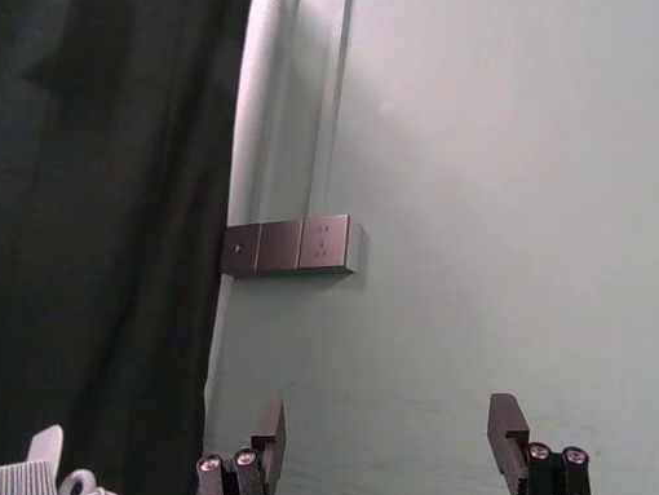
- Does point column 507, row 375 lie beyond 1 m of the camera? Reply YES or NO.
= NO
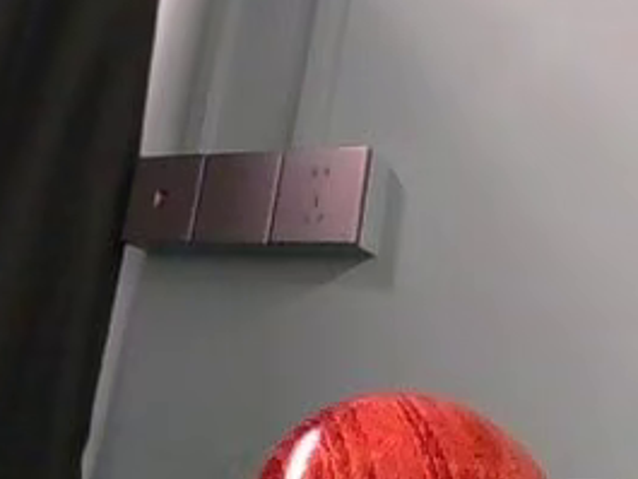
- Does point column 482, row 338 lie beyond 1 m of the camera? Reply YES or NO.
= NO
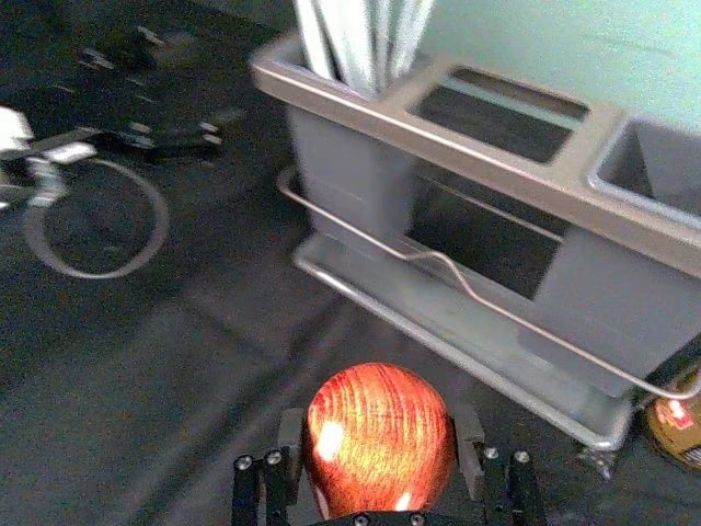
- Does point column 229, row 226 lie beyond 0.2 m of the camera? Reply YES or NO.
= YES
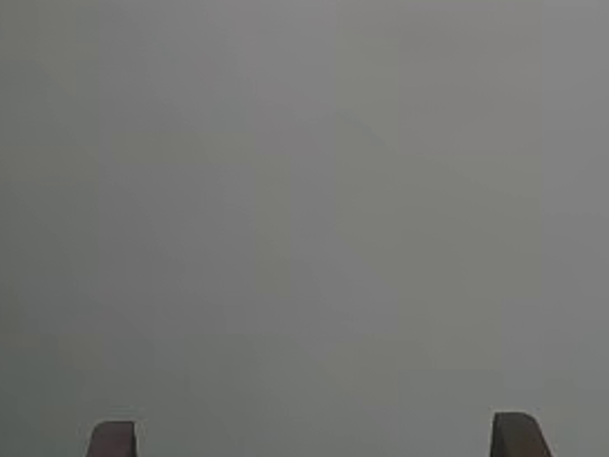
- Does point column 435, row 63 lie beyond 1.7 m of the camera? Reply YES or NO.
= NO
